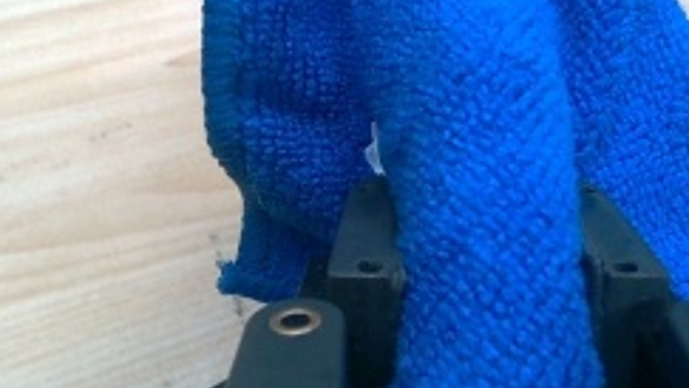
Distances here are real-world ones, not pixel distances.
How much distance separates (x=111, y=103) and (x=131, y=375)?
0.102 m

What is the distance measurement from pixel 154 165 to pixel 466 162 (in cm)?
15.2

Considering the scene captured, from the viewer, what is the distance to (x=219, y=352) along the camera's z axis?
0.173 metres

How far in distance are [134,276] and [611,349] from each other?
14.6 centimetres

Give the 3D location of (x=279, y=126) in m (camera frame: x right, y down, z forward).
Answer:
(-0.011, -0.012, 0.109)

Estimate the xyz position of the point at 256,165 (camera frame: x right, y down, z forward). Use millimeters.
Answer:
(-15, -5, 111)

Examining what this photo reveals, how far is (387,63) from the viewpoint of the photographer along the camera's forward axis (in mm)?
95

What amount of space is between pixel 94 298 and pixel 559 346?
5.82 inches

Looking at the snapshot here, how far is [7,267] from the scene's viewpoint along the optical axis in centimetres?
18.7

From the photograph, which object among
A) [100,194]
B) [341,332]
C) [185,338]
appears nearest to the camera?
[341,332]

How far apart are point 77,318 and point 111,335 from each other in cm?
1.1

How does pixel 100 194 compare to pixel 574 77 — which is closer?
pixel 574 77

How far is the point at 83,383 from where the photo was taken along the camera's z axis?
0.167m

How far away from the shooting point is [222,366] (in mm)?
171

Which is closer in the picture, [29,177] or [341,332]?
[341,332]

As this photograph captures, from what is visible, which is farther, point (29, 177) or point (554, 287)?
point (29, 177)

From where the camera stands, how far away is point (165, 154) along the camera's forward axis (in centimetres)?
21.4

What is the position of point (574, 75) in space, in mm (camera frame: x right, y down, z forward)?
(37, -19, 97)

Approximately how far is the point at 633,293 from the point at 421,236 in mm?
27

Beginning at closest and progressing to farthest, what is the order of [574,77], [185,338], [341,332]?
[341,332] → [574,77] → [185,338]

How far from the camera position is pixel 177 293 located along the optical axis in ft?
0.602

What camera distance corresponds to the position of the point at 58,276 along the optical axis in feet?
0.609

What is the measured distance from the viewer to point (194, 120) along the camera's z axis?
0.224 metres
